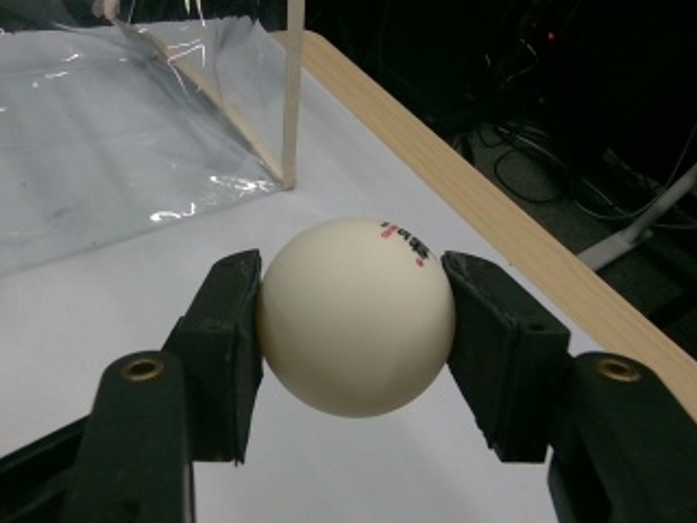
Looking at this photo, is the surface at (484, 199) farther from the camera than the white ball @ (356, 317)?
Yes.
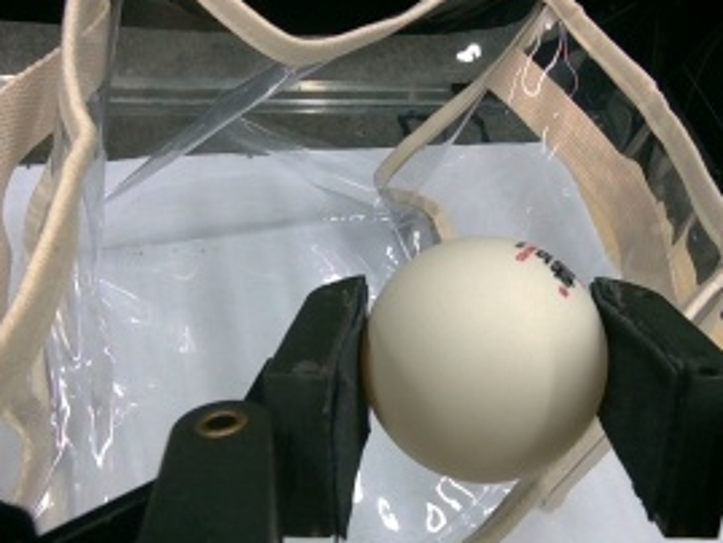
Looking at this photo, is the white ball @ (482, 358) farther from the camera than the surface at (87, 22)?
No.
